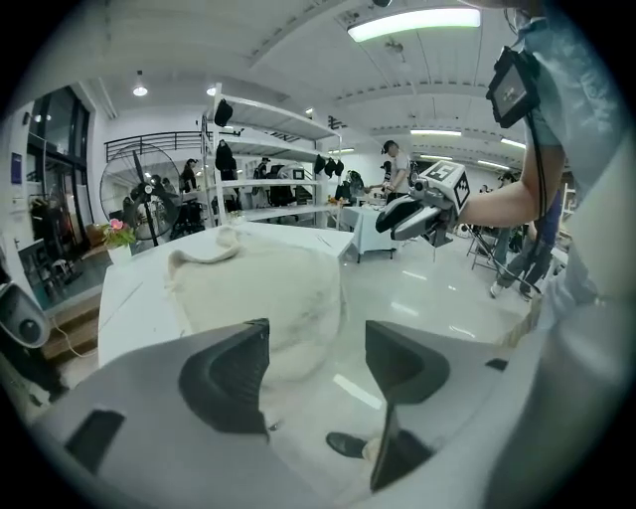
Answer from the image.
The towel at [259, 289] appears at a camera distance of 25 centimetres.
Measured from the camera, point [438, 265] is 180 centimetres away.
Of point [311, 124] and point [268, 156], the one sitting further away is point [268, 156].
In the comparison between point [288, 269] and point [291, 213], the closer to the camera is point [288, 269].
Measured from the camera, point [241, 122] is 149 centimetres away.
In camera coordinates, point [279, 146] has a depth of 149 centimetres.
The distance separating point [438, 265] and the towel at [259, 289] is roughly 241 centimetres.
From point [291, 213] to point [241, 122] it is 142 centimetres.
